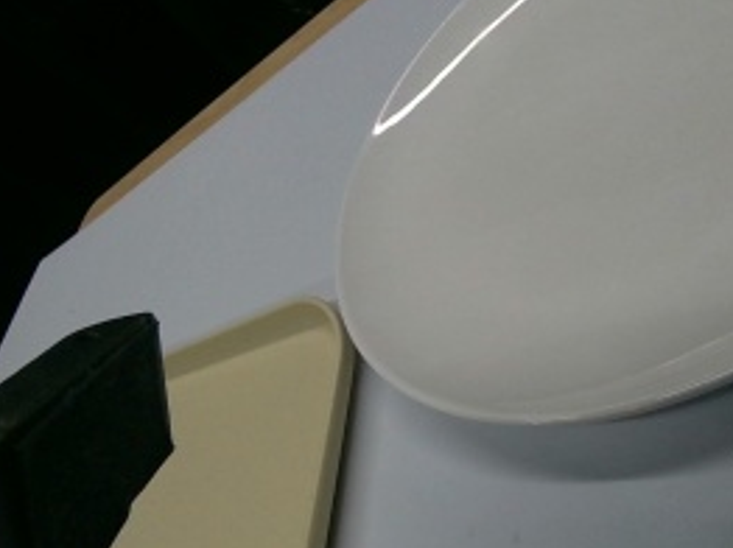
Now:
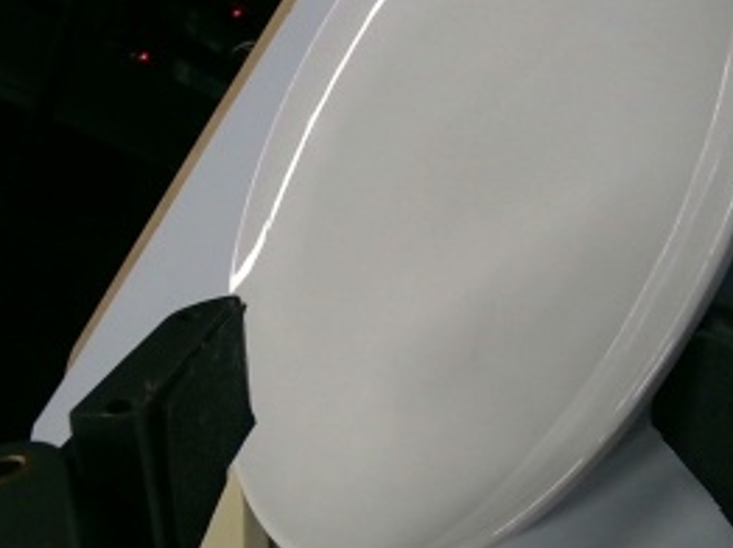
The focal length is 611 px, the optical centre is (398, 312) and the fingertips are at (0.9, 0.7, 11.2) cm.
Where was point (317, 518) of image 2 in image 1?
[401, 353]
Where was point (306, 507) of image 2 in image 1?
[395, 340]
